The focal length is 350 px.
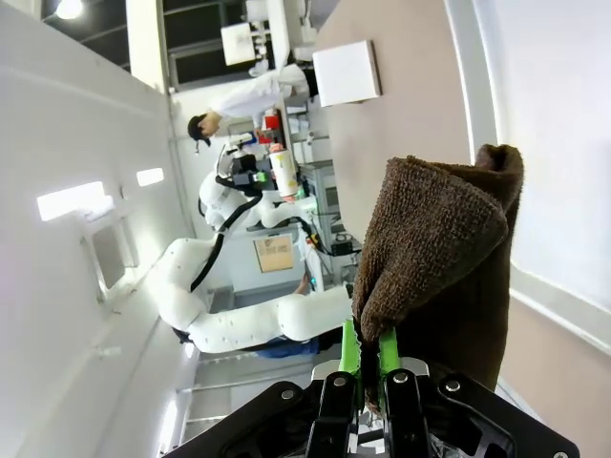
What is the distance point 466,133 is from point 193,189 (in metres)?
5.46

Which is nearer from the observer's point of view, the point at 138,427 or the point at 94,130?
the point at 138,427

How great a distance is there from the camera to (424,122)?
0.44 metres

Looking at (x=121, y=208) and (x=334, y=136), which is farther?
(x=121, y=208)

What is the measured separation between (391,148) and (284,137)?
69.82 inches

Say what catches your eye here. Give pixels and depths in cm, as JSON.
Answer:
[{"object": "cloth", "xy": [439, 248], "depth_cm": 10.3}]

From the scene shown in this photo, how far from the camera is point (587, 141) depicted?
184mm

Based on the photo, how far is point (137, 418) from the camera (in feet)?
8.49

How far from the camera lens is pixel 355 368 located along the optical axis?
10.3 centimetres

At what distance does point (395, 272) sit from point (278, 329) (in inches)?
31.90

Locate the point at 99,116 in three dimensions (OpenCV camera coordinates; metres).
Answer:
(-2.022, -1.238, 2.967)

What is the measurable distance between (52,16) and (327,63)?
5.48 metres

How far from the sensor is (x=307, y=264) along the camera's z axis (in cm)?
290.9

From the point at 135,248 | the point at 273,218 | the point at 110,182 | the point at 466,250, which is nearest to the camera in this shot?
the point at 466,250

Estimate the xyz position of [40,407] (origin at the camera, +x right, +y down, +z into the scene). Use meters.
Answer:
(-1.522, 0.987, 1.455)

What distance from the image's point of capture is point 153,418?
2.88m

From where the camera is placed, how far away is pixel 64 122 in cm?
229.9

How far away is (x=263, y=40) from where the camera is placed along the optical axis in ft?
14.34
